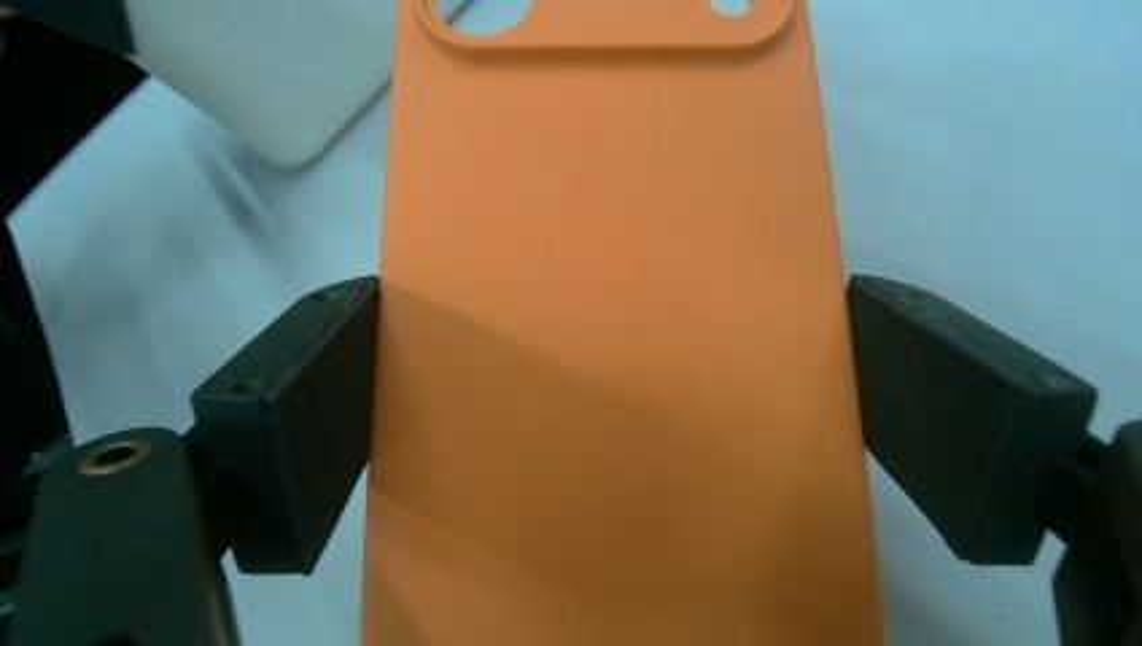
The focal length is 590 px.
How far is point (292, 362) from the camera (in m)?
0.066
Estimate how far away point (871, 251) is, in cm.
15.1
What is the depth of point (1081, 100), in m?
0.145
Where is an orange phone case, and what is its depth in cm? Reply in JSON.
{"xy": [620, 488], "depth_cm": 8.0}
